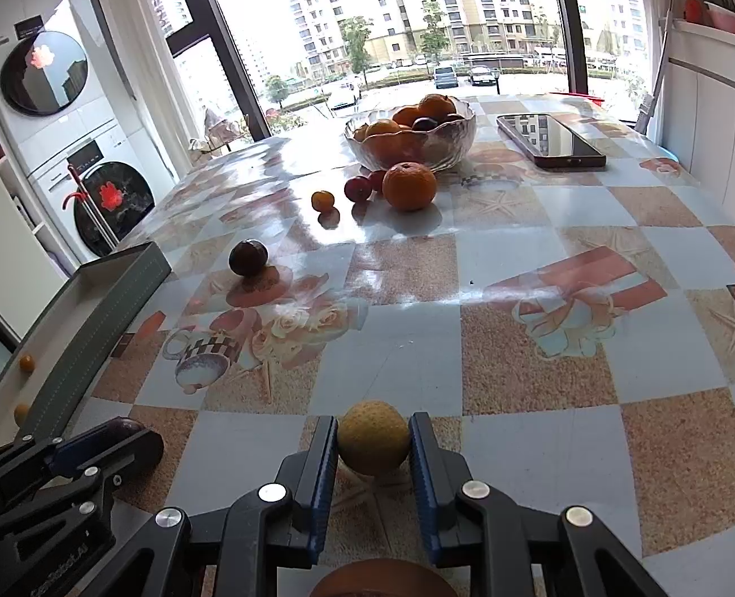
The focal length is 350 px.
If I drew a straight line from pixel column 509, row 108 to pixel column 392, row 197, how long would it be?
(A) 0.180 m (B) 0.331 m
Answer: (B) 0.331 m
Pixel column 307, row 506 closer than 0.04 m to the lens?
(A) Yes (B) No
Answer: (B) No
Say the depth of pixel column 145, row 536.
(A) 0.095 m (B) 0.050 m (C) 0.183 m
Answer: (B) 0.050 m
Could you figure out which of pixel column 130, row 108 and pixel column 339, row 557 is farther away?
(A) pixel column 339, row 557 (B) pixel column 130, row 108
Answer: (B) pixel column 130, row 108
